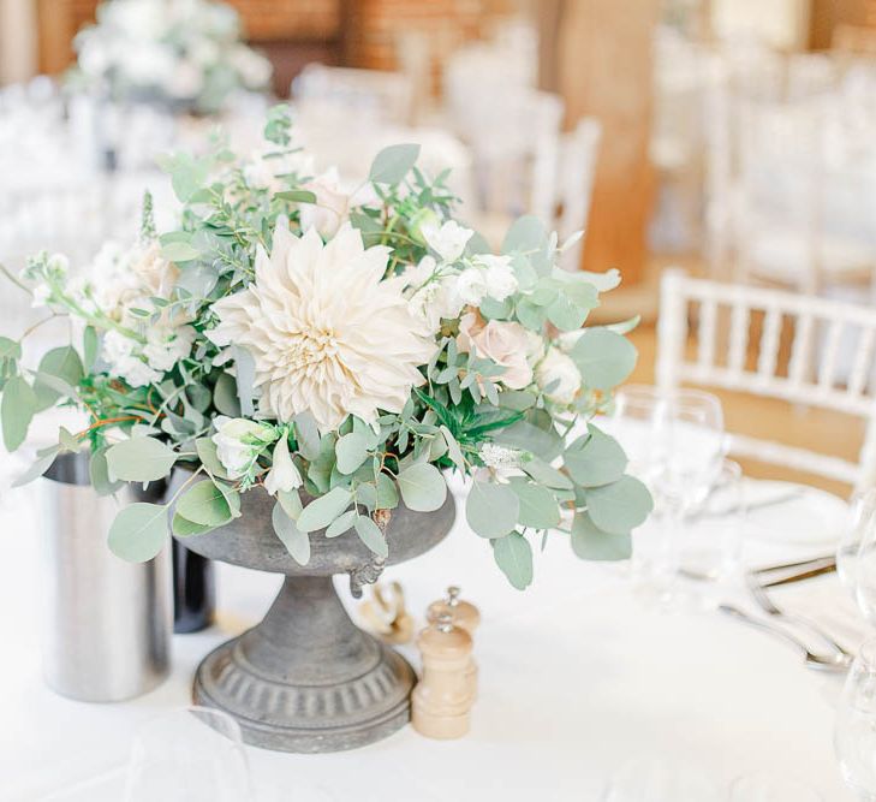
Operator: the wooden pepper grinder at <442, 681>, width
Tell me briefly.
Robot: 4 centimetres or so.
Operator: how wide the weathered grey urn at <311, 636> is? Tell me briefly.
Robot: Roughly 21 centimetres.
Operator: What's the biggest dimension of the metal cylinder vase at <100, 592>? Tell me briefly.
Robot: Looks like 21 centimetres.
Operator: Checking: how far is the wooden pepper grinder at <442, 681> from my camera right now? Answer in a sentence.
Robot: The camera is 159 centimetres from the wooden pepper grinder at <442, 681>.
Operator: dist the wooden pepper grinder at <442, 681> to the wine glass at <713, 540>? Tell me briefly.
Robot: 46 centimetres or so.
